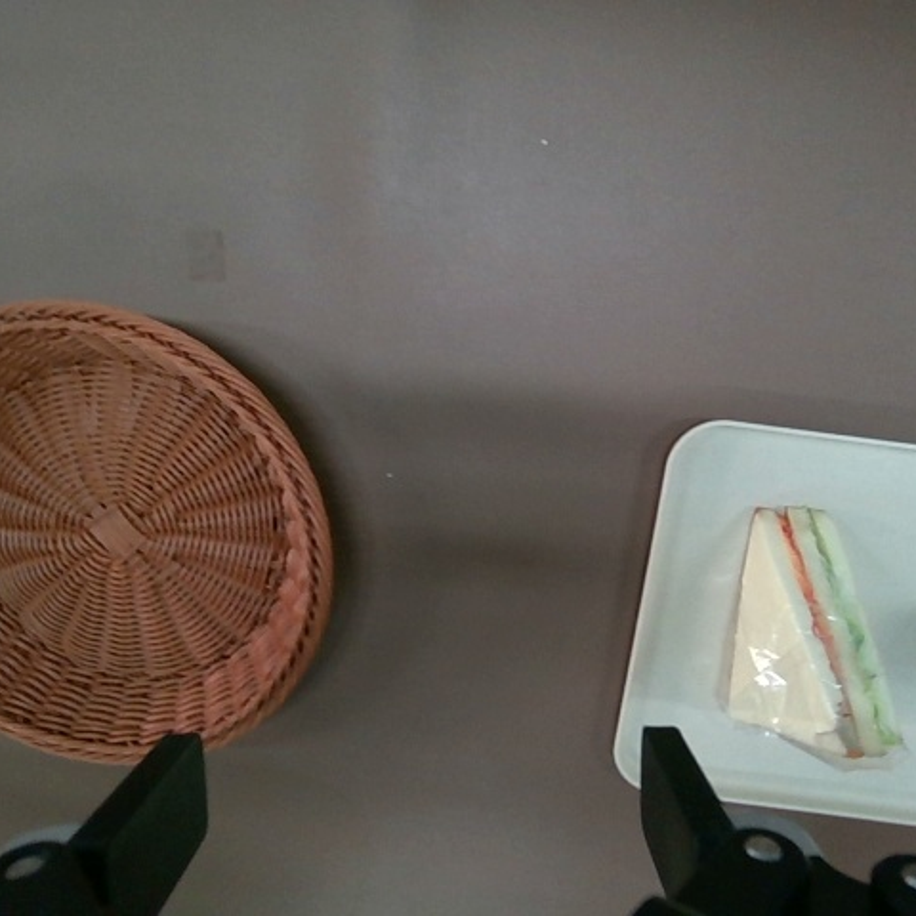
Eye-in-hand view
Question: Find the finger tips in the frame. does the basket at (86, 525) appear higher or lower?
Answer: The basket at (86, 525) is higher in the frame.

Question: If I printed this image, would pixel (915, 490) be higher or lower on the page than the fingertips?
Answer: Pixel (915, 490) is higher in the image.

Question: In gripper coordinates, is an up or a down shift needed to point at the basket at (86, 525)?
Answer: The gripper should go down.

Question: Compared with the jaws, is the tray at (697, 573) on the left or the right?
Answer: Pretty sure it's right.

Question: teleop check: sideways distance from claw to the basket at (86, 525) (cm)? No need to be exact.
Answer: From here, 24 cm left.

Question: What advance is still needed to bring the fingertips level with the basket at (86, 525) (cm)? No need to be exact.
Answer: Roughly 32 cm.

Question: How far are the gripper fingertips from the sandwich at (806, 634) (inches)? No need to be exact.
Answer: Roughly 13 in.

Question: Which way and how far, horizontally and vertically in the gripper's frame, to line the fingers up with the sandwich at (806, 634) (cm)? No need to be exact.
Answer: Move 20 cm right and 8 cm down.

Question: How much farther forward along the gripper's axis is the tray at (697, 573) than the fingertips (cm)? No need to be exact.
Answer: About 31 cm along the axis.

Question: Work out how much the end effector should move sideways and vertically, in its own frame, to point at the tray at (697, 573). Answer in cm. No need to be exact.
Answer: Go 16 cm right and 7 cm down.

